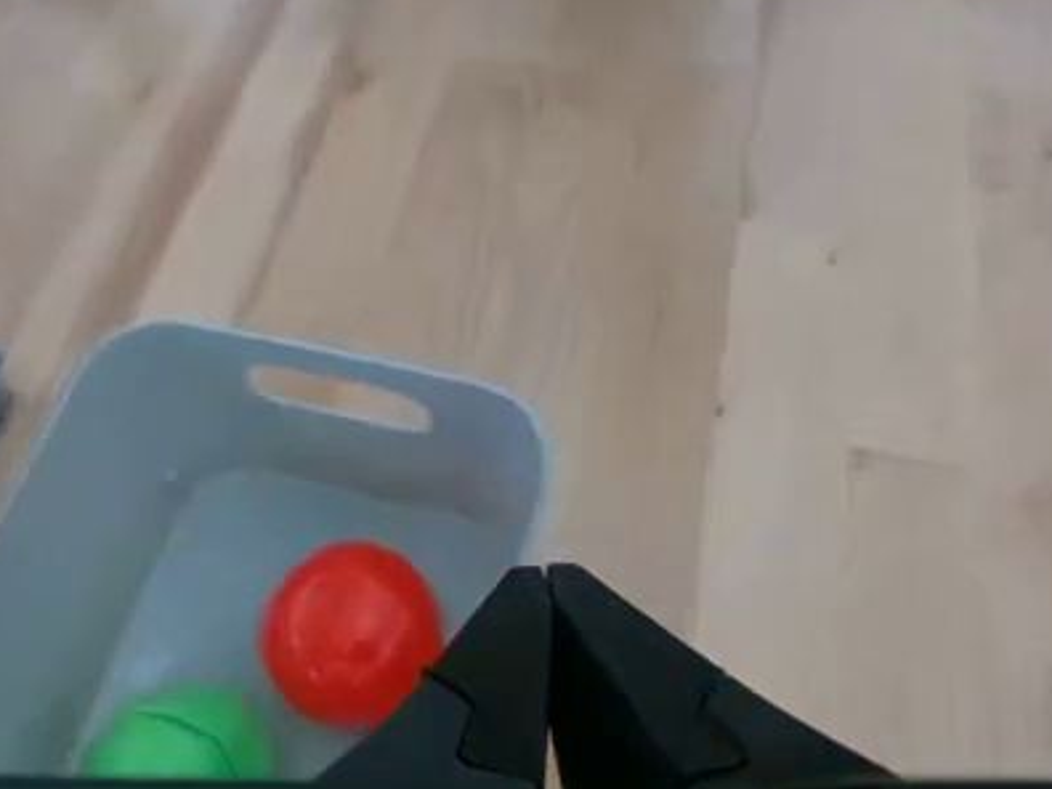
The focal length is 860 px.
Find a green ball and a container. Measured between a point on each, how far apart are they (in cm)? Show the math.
Green ball: pixel (184, 737), depth ≈ 23.1 cm
Container: pixel (197, 476), depth ≈ 30.7 cm
Difference across the image ≈ 7.1 cm
Depth difference = 30.7 - 23.1 = 7.6 cm
Straight-line distance = √(difference across the image² + depth difference²) = √(7.1² + 7.6²) = 10.4 cm
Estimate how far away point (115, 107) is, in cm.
41.1
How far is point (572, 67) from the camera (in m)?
0.408
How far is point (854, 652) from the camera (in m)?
0.276
